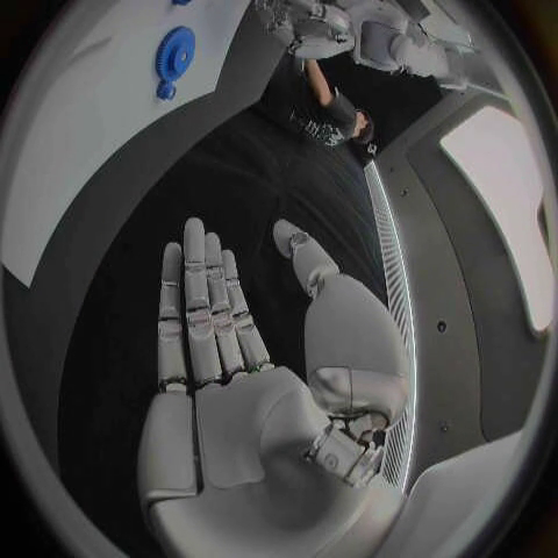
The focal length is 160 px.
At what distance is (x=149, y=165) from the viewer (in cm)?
18.9

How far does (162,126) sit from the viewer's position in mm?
164

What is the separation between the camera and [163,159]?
220mm
